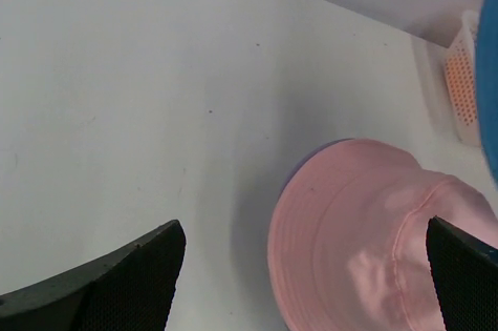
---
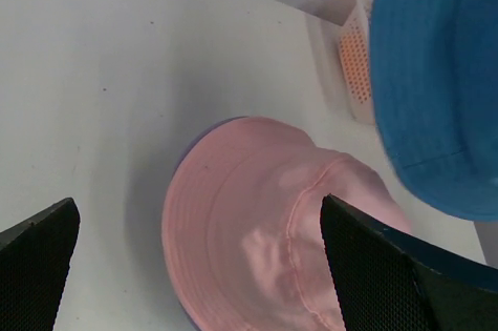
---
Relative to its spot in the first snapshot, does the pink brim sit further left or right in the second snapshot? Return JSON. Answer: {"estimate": "left"}
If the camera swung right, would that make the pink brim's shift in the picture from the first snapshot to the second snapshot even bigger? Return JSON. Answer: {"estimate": "yes"}
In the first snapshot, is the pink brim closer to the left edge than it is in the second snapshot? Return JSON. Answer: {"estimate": "no"}
